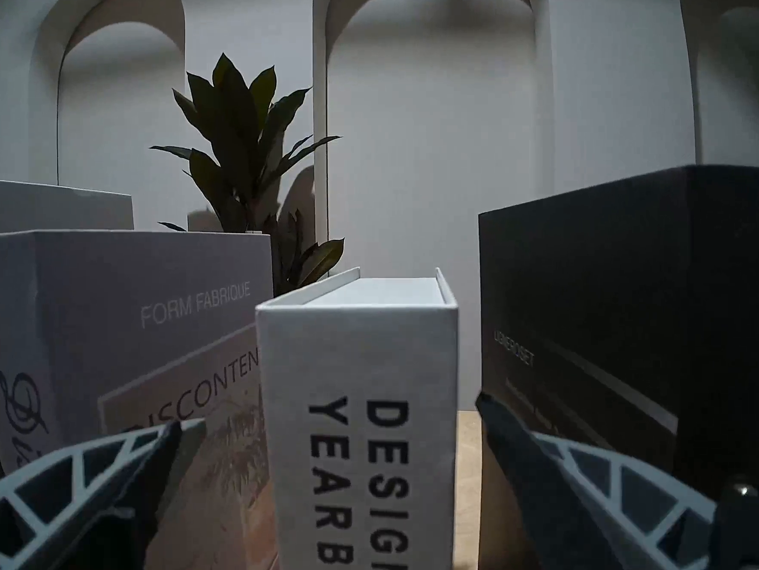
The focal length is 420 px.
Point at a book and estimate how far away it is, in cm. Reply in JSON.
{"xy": [360, 353], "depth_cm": 9.0}
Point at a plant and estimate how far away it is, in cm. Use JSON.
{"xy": [234, 116], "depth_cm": 114.9}
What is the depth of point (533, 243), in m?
0.16
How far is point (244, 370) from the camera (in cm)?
21.1
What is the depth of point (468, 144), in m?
1.50
